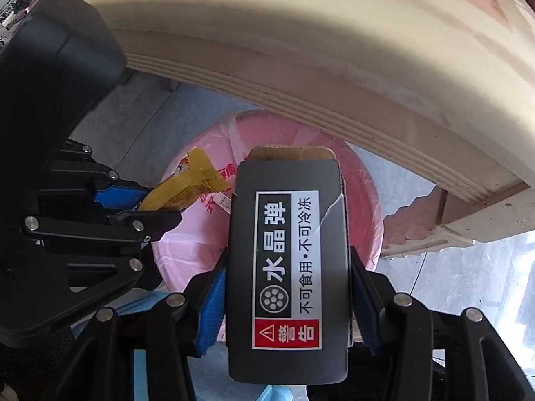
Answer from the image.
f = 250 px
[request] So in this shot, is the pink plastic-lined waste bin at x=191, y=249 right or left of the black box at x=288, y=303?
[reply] left
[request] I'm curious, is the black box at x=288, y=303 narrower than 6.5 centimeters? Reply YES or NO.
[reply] YES.
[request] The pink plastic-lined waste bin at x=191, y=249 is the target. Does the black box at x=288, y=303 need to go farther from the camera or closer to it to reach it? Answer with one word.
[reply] farther
